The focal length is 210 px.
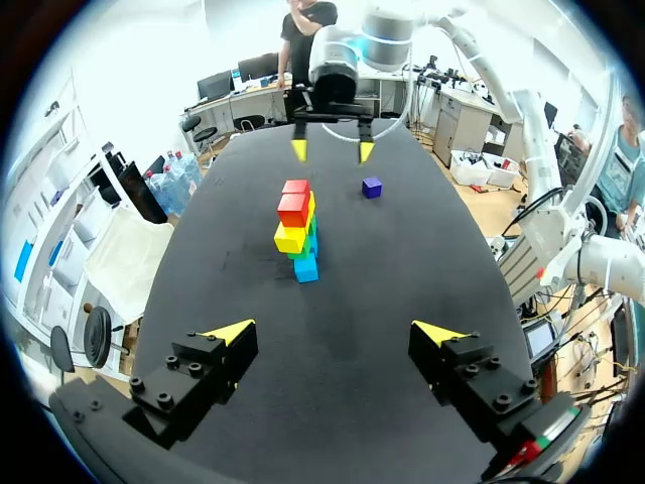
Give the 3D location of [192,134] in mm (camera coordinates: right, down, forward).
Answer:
(-1853, -1489, 2077)

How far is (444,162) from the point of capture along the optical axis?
1831mm

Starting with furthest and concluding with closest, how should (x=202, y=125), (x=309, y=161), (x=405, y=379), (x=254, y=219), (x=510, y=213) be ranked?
(x=202, y=125) > (x=510, y=213) > (x=309, y=161) > (x=254, y=219) > (x=405, y=379)

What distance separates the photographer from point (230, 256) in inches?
13.86

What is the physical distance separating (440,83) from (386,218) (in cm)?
213.2

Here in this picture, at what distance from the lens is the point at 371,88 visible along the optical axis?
2.251 metres

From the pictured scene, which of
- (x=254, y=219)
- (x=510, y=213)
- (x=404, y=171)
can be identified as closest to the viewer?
(x=254, y=219)

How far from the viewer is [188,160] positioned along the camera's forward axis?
5.103ft

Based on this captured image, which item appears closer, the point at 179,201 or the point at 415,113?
the point at 179,201

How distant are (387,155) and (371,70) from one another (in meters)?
2.494

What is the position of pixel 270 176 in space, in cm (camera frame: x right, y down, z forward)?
(-15.6, -17.6, 49.9)

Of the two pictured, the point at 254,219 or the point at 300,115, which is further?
the point at 254,219

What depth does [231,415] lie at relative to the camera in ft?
0.621

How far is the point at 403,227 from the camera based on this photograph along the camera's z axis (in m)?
0.373

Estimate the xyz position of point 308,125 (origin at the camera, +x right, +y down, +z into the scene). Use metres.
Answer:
(-0.090, -0.464, 0.716)

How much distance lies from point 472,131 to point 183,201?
277.4cm

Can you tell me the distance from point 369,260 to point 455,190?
306 millimetres

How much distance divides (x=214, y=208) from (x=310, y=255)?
11.96 inches

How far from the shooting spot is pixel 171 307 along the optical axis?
0.948 feet

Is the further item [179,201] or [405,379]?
[179,201]

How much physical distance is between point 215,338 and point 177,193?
201.0 centimetres

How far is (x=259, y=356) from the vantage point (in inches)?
9.72

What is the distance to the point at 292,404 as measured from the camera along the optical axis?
0.675ft
